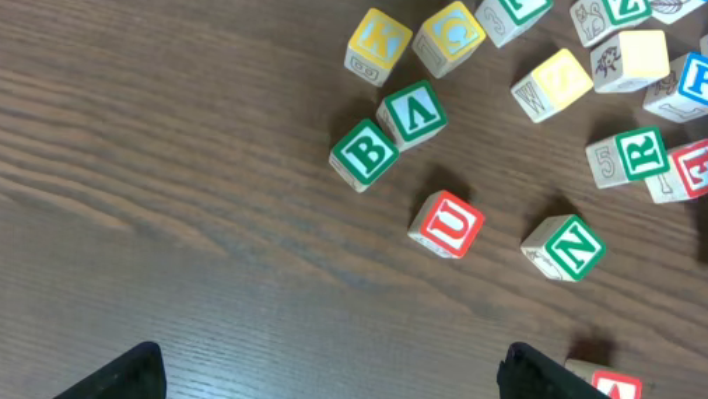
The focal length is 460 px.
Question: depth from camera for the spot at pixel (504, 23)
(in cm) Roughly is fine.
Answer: 30 cm

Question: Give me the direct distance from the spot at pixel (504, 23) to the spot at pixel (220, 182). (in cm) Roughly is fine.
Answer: 21 cm

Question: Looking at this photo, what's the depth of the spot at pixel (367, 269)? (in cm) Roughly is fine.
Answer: 29 cm

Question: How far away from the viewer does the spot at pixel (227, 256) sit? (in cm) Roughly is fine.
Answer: 28 cm

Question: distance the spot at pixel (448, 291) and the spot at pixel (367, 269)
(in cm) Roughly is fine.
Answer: 5 cm

